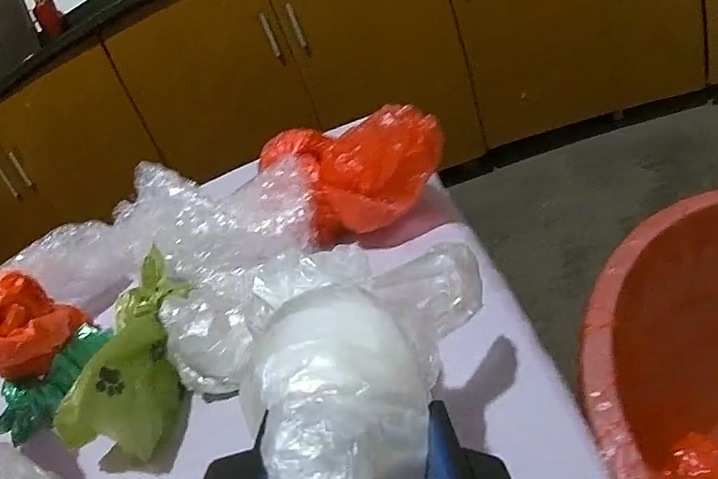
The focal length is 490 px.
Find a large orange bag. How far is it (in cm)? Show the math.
Pixel: (366, 175)
Opposite edges: (346, 132), (371, 230)
Size in pixels = √((371 − 346)² + (230 − 132)²) = 101 px
Physical size ≈ 6.1 cm
Distance = focal length × physical size / size in pixels = 490 × 6.1 / 101 = 29.6 cm
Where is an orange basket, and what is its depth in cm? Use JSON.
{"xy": [715, 344], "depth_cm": 28.5}
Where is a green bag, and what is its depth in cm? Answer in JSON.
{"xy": [128, 395], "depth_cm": 21.7}
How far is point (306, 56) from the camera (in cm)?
97.5
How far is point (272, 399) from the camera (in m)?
0.111
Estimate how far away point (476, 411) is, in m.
0.193
